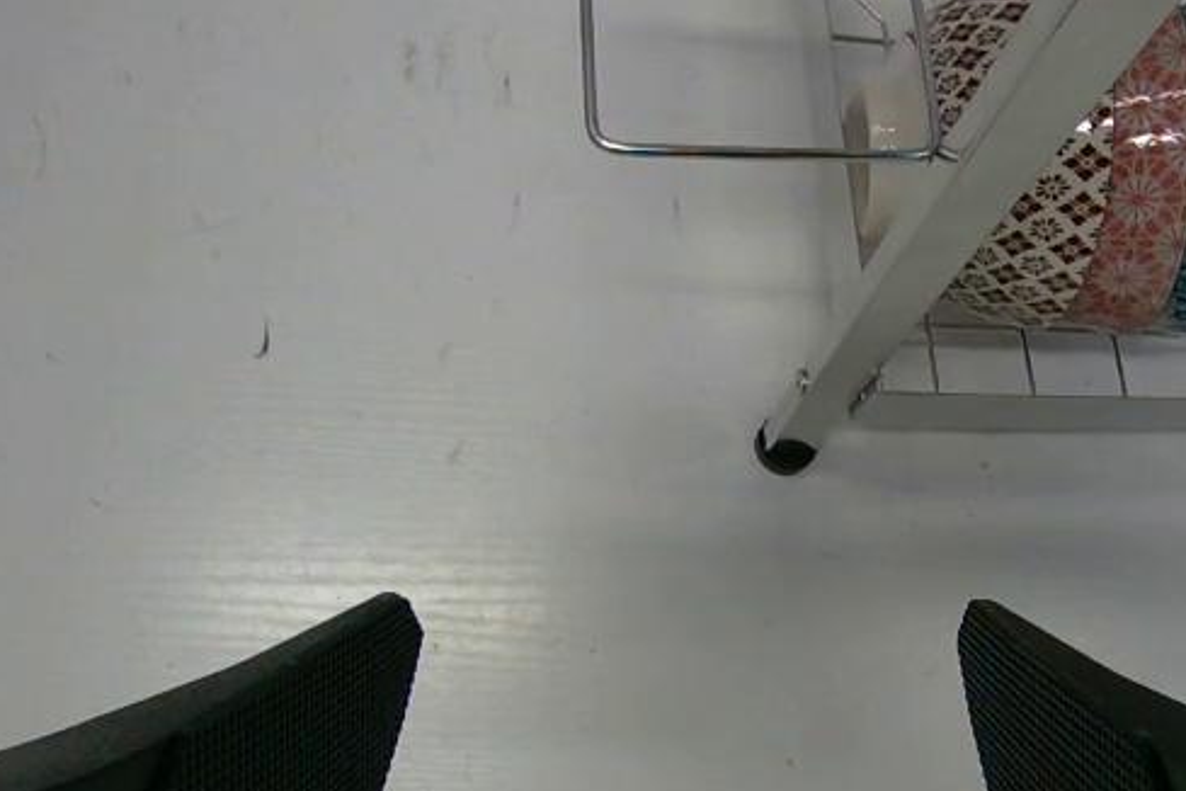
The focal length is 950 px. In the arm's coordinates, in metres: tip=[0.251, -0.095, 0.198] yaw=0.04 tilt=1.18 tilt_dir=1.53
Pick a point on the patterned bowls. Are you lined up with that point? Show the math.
Patterned bowls: at (1114, 158)
Spot straight below the gripper: (592, 710)
Error right in the image: about 0.125 m
Error up in the image: about 0.142 m
Image right, in the arm's axes = (cos(yaw), sin(yaw)) = (cos(0.04), sin(0.04)) = (0.999, 0.040)
Image up, in the arm's axes = (-sin(yaw), cos(yaw)) = (-0.040, 0.999)
Move = error right * image right + error up * image up = 0.125 * (0.999, 0.040) + 0.142 * (-0.040, 0.999) = (0.119, 0.147) m
Goal = tip + move = (0.251, -0.095) + (0.119, 0.147) = (0.370, 0.052) m
Distance to move = sqrt(0.119^2 + 0.147^2) = 0.189 m
Lined up (within 0.02 m)? 0.189 >= 0.02, so no
